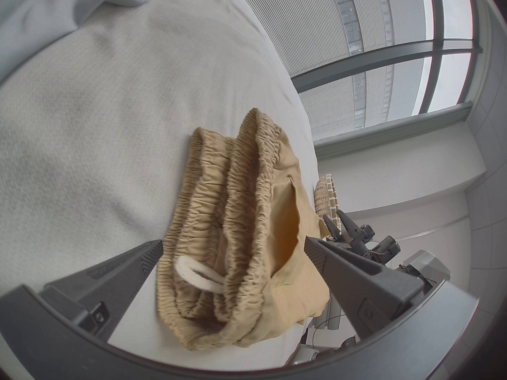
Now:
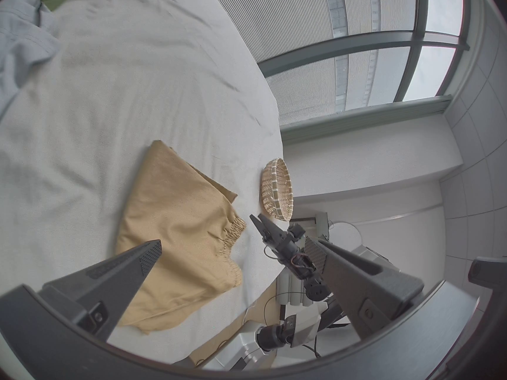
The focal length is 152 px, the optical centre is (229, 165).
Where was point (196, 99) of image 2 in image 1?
[269, 108]
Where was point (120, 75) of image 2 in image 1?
[217, 62]
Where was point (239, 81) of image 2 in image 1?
[283, 96]
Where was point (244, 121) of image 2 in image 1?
[293, 136]
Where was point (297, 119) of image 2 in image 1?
[319, 136]
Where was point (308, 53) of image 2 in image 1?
[330, 70]
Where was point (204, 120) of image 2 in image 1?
hidden
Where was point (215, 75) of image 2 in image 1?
[272, 87]
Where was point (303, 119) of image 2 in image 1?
[325, 136]
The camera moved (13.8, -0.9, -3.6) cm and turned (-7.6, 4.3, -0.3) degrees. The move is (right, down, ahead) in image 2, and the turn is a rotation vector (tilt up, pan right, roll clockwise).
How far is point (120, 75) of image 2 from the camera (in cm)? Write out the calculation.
Match in image 1: (217, 62)
Lens distortion: too large to triangulate
Depth: about 17.7 cm
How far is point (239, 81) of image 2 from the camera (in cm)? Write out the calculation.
Match in image 1: (283, 96)
Lens distortion: too large to triangulate
Depth: about 58.9 cm
